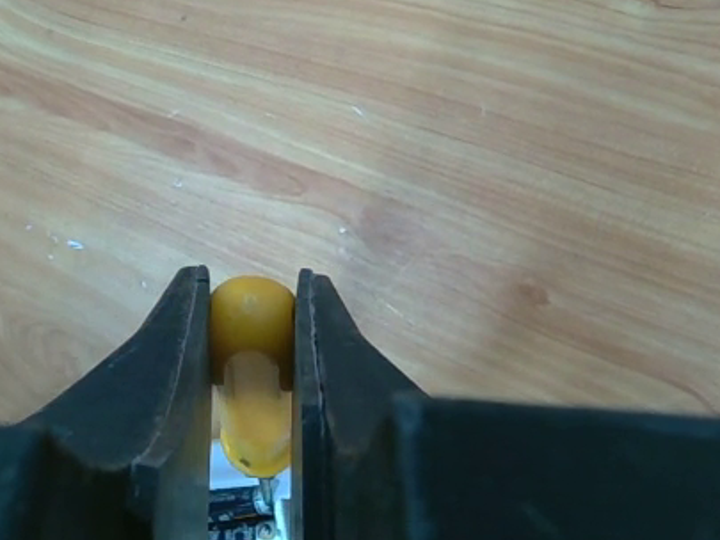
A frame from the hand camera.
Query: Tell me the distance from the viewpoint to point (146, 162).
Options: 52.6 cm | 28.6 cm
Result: 28.6 cm
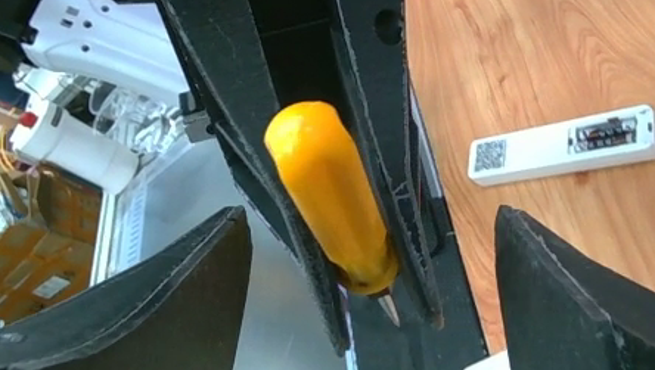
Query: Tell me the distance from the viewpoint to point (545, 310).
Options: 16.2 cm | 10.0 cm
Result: 10.0 cm
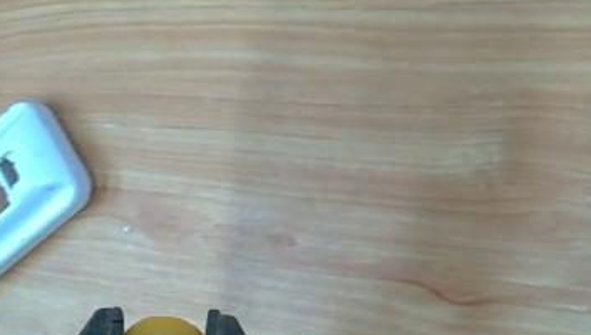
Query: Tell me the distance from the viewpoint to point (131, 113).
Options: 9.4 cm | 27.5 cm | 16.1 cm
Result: 27.5 cm
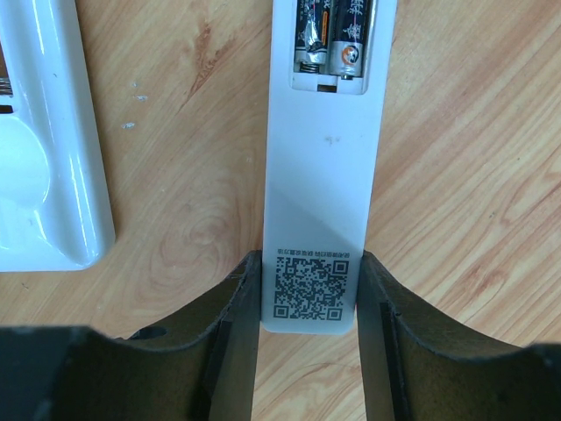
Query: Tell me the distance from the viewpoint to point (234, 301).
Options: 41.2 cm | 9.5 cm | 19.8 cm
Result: 9.5 cm
